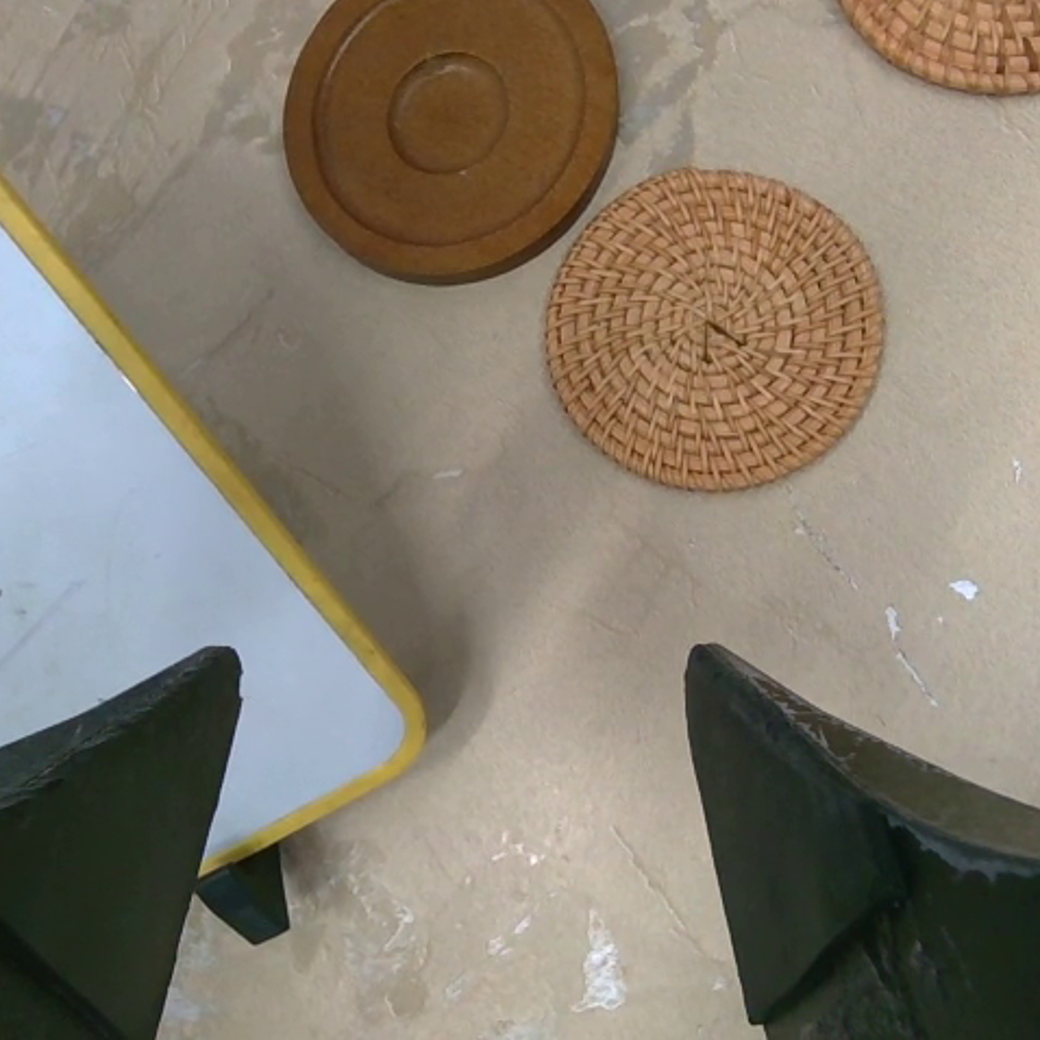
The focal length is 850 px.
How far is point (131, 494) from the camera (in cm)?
20.1
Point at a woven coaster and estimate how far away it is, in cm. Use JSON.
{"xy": [716, 312], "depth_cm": 25.4}
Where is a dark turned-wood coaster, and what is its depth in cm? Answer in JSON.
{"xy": [449, 120], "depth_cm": 27.3}
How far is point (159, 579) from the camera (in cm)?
21.1
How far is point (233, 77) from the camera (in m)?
0.295
